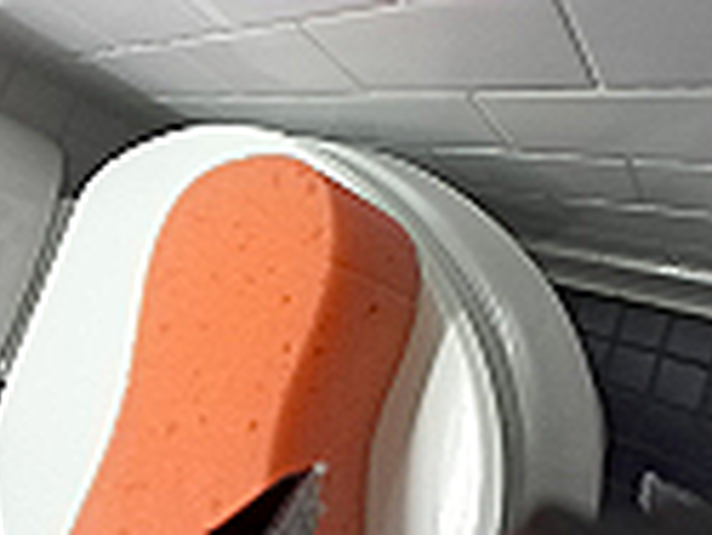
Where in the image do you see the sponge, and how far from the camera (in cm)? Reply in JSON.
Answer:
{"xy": [253, 355], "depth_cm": 18.8}

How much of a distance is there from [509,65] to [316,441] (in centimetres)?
21.0

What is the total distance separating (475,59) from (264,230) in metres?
0.154

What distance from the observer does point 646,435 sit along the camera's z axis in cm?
52.5

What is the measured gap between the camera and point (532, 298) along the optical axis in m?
0.239

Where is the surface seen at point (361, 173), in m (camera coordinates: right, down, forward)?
(0.004, -0.054, 0.286)

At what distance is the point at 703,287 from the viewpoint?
0.467 metres

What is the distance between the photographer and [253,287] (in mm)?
198

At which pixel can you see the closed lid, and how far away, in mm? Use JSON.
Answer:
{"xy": [54, 372], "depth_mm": 432}

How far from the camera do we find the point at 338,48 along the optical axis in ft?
1.022

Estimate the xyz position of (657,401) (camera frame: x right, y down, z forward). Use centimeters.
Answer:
(33.6, 14.9, 52.8)

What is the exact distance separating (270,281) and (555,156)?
237mm

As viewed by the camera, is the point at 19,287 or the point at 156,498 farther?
the point at 19,287

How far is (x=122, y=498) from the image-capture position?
0.205m

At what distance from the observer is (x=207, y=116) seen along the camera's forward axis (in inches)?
22.13

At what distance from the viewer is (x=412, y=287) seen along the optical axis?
218 mm

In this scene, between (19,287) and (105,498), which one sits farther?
(19,287)

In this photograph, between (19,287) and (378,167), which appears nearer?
(378,167)

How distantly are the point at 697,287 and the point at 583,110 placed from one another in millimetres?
313
